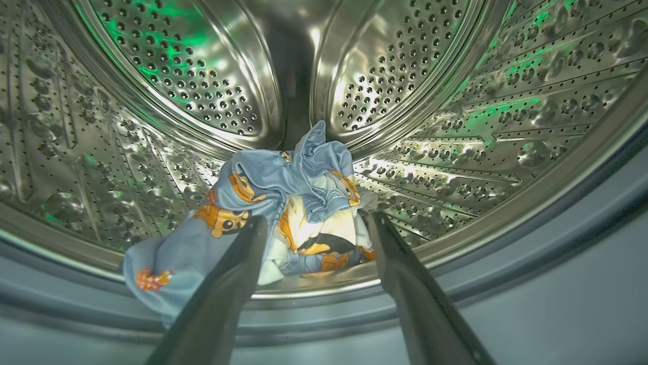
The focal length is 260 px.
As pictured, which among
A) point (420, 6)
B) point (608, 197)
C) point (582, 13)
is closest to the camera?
point (608, 197)

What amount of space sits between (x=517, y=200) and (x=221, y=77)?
368 millimetres

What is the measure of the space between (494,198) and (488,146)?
0.217 ft

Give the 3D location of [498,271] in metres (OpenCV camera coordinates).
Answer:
(0.101, 0.052, 0.150)

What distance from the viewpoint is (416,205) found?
13.04 inches

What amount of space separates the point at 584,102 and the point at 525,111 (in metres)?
0.06

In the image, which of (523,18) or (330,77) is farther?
(330,77)

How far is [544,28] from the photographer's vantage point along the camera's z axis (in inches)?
9.68

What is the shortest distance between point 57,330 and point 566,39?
0.43 meters

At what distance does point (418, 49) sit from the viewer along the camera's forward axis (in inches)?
13.77

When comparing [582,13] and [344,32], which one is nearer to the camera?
[582,13]

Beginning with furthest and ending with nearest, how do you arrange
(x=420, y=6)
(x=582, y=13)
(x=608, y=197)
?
(x=420, y=6) > (x=582, y=13) > (x=608, y=197)

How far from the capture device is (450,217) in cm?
29.4

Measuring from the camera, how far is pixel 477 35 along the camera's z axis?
12.48 inches

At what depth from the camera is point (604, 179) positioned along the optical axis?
0.12m

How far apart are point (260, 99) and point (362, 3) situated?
190 mm

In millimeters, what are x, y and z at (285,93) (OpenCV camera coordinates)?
(-57, -132, 380)

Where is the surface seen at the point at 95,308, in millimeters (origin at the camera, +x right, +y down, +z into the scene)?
(-130, 72, 144)

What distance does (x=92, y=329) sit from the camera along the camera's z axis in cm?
14.0

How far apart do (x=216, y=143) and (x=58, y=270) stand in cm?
29.3

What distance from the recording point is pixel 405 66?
36.7 cm

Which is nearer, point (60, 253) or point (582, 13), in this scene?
point (60, 253)

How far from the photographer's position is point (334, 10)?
302 millimetres
